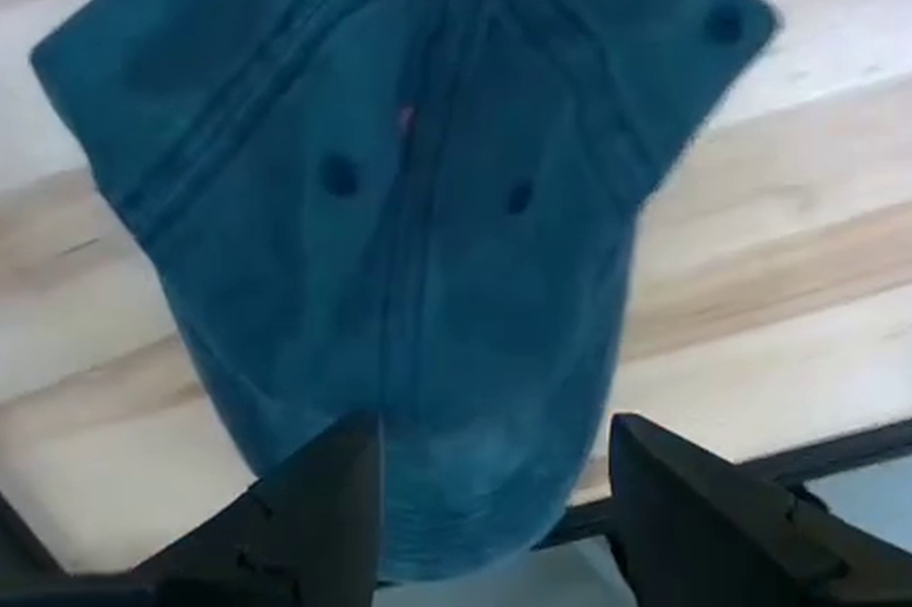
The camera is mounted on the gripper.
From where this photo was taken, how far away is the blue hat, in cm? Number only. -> 17.1
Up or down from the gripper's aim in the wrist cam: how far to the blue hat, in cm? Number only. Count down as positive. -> -4.6
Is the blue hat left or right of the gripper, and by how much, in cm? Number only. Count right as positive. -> -2.6
